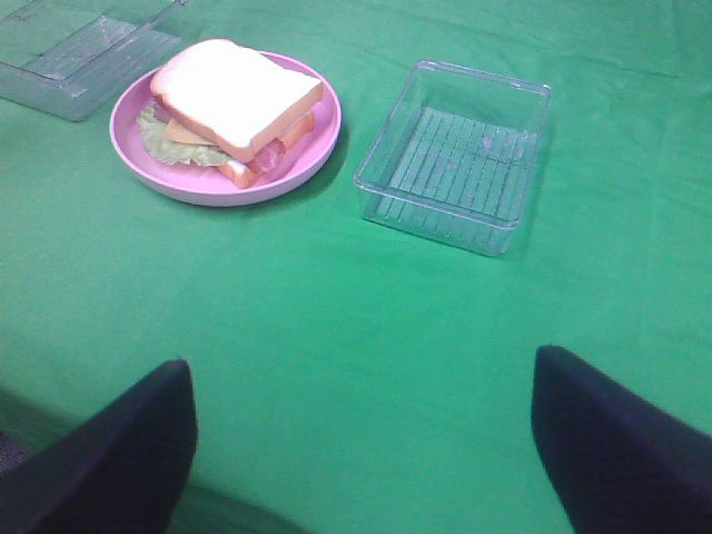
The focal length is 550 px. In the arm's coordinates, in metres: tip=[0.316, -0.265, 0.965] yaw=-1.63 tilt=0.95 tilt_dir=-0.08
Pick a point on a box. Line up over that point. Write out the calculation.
Box: pixel (443, 175)
Where the gripper would land: (333, 532)
Error right in the picture ≈ 0.098 m
Error up in the picture ≈ 0.293 m
Picture right, in the arm's axes = (cos(yaw), sin(yaw)) = (cos(-1.63), sin(-1.63)) = (-0.059, -0.998)
Picture up, in the arm's axes = (-sin(yaw), cos(yaw)) = (0.998, -0.059)
Move = error right × picture right + error up × picture up = 0.098 × (-0.059, -0.998) + 0.293 × (0.998, -0.059) = (0.287, -0.115) m
Target = tip + move = (0.316, -0.265) + (0.287, -0.115) = (0.603, -0.380) m
Length of the move = √(0.287² + (-0.115)²) = 0.309 m
Lined up already (within 0.02 m)? 0.309 ≥ 0.02, so no
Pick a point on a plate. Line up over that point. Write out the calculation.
Plate: pixel (191, 184)
Where the gripper would land: (333, 532)
Error right in the picture ≈ -0.124 m
Error up in the picture ≈ 0.269 m
Picture right, in the arm's axes = (cos(yaw), sin(yaw)) = (cos(-1.63), sin(-1.63)) = (-0.059, -0.998)
Picture up, in the arm's axes = (-sin(yaw), cos(yaw)) = (0.998, -0.059)
Move = error right × picture right + error up × picture up = -0.124 × (-0.059, -0.998) + 0.269 × (0.998, -0.059) = (0.276, 0.108) m
Target = tip + move = (0.316, -0.265) + (0.276, 0.108) = (0.592, -0.157) m
Length of the move = √(0.276² + 0.108²) = 0.296 m
Lined up already (within 0.02 m)? 0.296 ≥ 0.02, so no
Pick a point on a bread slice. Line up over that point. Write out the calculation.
Bread slice: pixel (230, 95)
Where the gripper would land: (333, 532)
Error right in the picture ≈ -0.094 m
Error up in the picture ≈ 0.340 m
Picture right, in the arm's axes = (cos(yaw), sin(yaw)) = (cos(-1.63), sin(-1.63)) = (-0.059, -0.998)
Picture up, in the arm's axes = (-sin(yaw), cos(yaw)) = (0.998, -0.059)
Move = error right × picture right + error up × picture up = -0.094 × (-0.059, -0.998) + 0.340 × (0.998, -0.059) = (0.345, 0.074) m
Target = tip + move = (0.316, -0.265) + (0.345, 0.074) = (0.661, -0.191) m
Length of the move = √(0.345² + 0.074²) = 0.353 m
Lined up already (within 0.02 m)? 0.353 ≥ 0.02, so no
